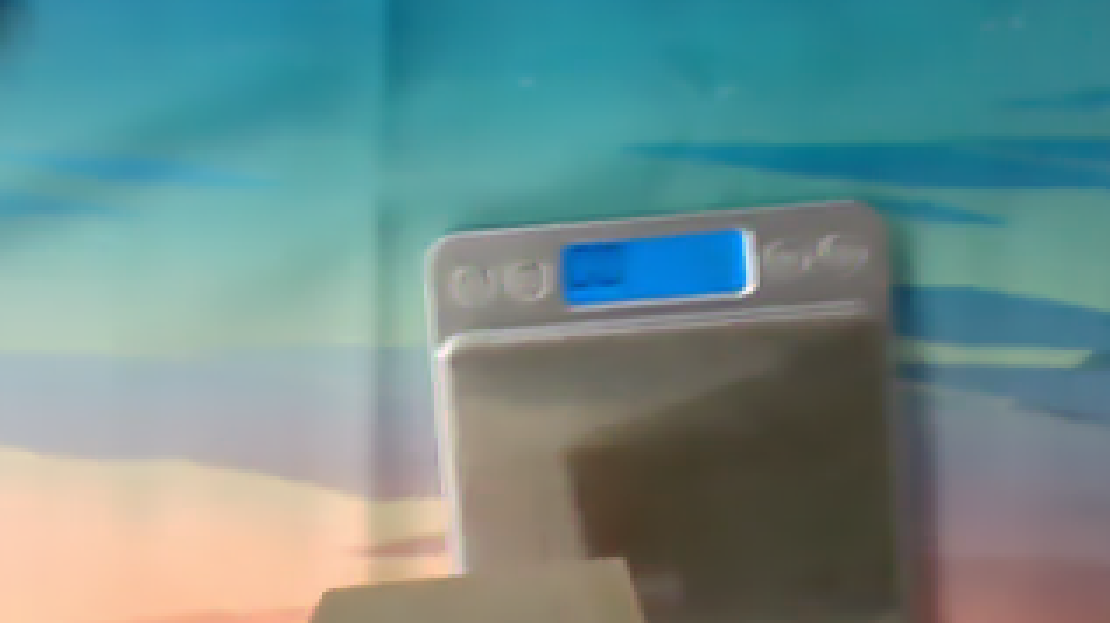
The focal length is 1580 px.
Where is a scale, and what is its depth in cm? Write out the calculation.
Position in the image: (667, 344)
Endpoints: (447, 498), (897, 461)
Apparent size = sqrt((897 - 447)^2 + (498 - 461)^2) = 452 px
Physical size ≈ 10.3 cm
Distance = focal length * physical size / apparent size = 1580 * 10.3 / 452 = 36.0 cm
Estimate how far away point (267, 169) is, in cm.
37.0
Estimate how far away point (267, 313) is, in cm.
37.2
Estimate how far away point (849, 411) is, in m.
0.36
